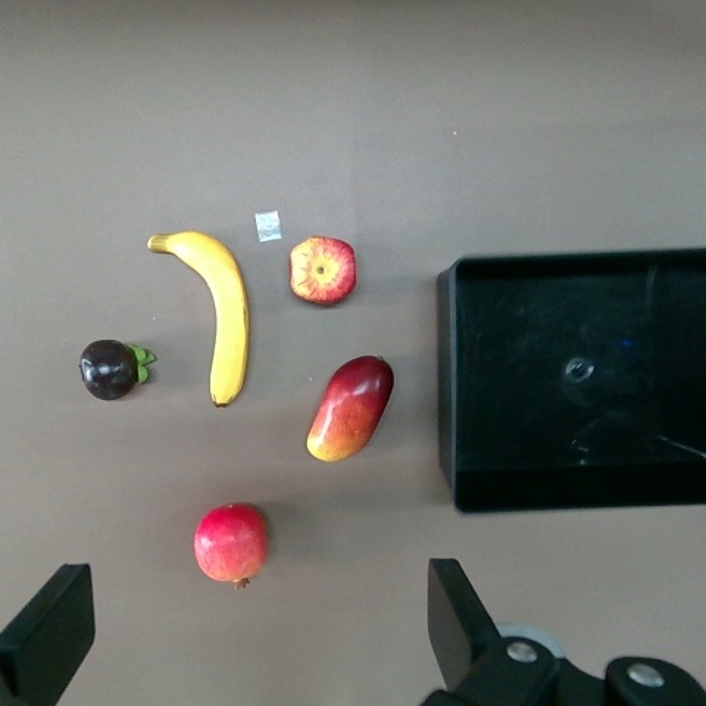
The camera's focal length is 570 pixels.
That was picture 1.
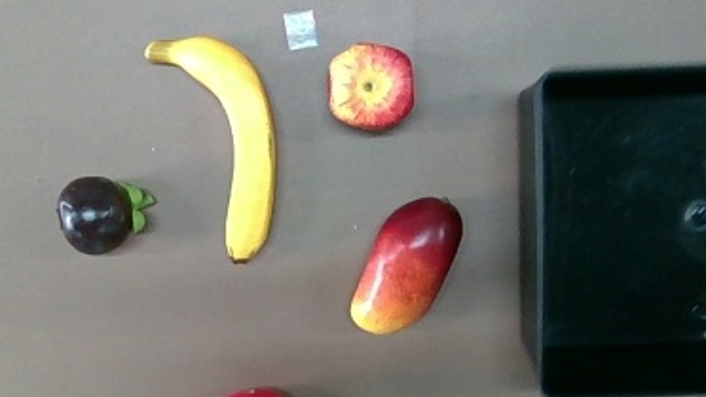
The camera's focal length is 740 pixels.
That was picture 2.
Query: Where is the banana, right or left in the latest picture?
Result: left
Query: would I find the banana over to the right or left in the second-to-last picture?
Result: left
